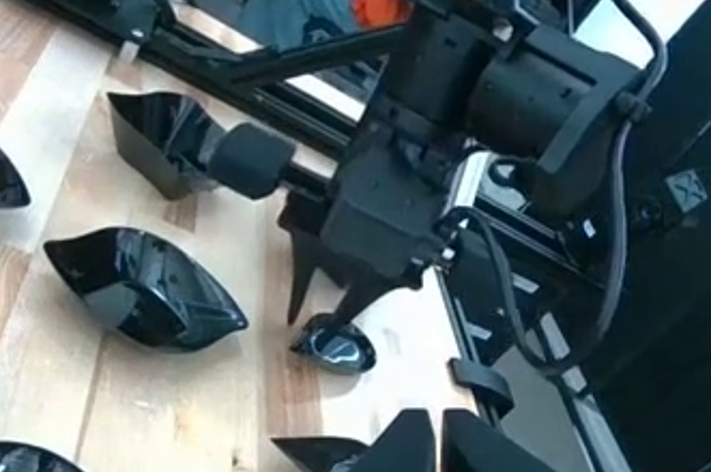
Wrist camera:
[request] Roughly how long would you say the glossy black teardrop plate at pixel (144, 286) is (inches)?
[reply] 4 inches.
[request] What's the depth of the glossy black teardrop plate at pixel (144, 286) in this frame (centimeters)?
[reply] 37 centimeters.
